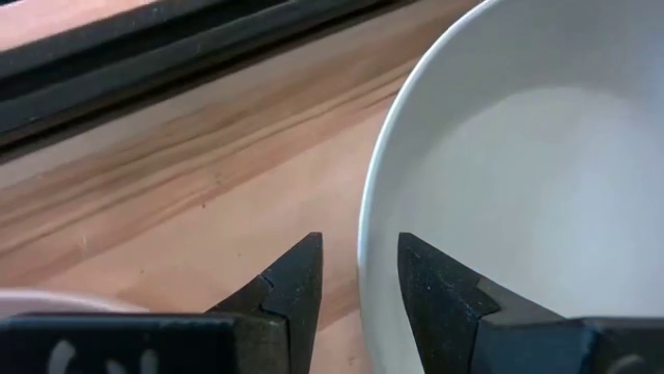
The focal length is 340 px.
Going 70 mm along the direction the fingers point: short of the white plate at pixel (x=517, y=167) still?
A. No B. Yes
A.
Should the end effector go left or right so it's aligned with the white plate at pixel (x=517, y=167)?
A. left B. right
B.
